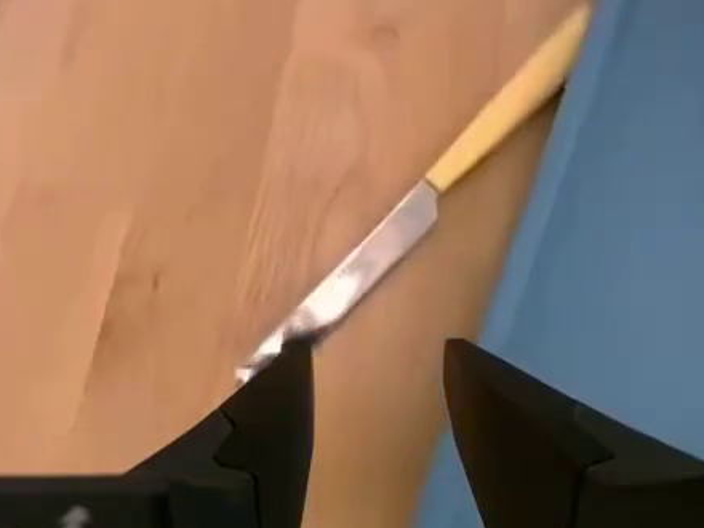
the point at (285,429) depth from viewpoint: 7.1 centimetres
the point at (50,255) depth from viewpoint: 19.6 centimetres
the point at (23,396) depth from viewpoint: 18.1 centimetres
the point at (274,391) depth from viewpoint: 8.0 centimetres
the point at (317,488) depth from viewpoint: 18.2 centimetres
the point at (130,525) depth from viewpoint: 3.5 centimetres
